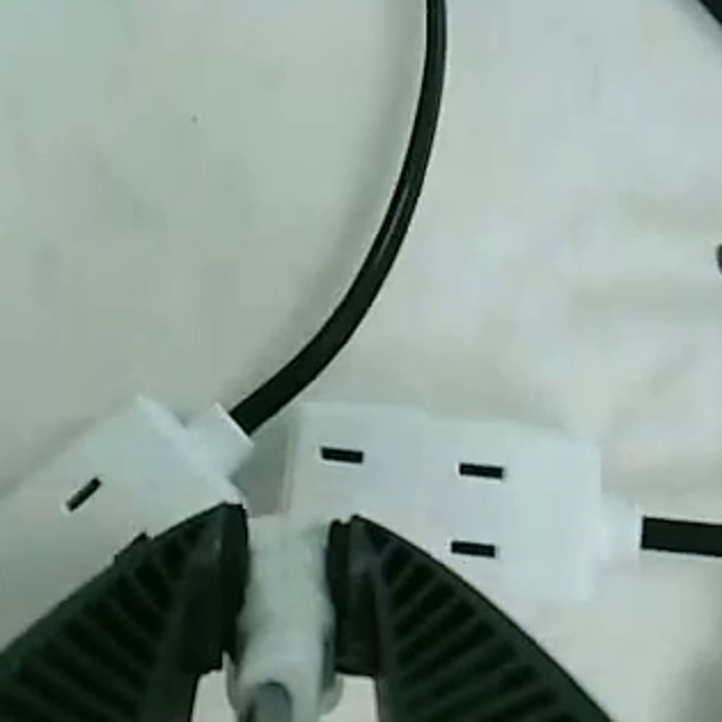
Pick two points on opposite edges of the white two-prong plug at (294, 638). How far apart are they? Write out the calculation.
True span ~ 1.1 cm
Opposite edges: (237, 638), (333, 638)
Span in pixels = 333 - 237 = 96 px
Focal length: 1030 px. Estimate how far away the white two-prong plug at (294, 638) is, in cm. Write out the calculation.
Distance from the camera = focal length * true span / span in pixels = 1030 * 1.1 / 96 = 11.8 cm
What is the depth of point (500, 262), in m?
0.185
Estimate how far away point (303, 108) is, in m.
0.193
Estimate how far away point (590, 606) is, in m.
0.174
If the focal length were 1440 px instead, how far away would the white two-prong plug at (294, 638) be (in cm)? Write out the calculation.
Distance from the camera = focal length * true span / span in pixels = 1440 * 1.1 / 96 = 16.5 cm
